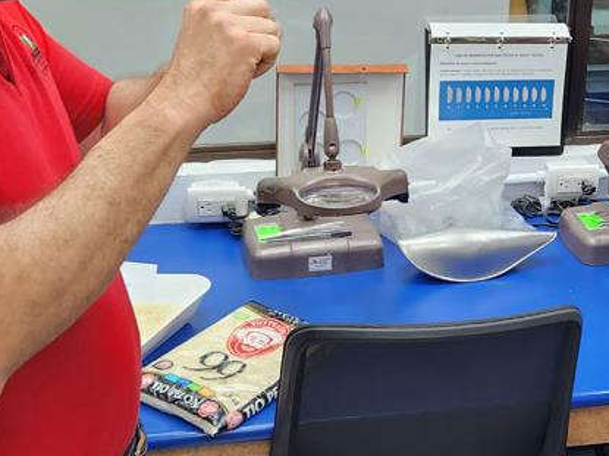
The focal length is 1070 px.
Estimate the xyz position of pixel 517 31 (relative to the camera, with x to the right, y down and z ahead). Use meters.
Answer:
(0.51, -0.47, 2.49)

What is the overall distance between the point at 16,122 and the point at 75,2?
1.56m

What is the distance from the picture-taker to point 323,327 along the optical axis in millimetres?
1520

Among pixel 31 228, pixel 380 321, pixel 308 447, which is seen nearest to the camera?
pixel 31 228

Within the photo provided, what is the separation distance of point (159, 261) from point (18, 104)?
106 centimetres

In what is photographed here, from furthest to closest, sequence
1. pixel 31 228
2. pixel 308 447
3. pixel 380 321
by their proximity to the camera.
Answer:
pixel 380 321, pixel 308 447, pixel 31 228

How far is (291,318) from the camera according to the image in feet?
6.53

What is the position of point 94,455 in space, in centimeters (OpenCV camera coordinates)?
(-24, 26, 130)

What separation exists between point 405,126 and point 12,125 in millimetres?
1555

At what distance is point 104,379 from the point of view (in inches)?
51.6

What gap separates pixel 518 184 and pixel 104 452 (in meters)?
1.52

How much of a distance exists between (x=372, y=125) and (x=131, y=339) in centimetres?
119

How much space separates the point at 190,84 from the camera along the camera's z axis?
3.59 ft

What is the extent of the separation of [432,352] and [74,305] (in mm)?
680

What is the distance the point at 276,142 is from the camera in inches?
97.5

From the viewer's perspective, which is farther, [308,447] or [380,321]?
[380,321]

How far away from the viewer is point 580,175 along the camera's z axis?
8.13 feet

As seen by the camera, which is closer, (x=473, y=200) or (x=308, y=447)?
(x=308, y=447)

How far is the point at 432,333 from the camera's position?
4.95 feet

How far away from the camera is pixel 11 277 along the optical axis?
978 millimetres

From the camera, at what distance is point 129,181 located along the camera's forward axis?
1032 mm

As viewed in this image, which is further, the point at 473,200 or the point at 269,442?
the point at 473,200

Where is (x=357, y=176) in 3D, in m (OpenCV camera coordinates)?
(0.11, -0.10, 2.14)
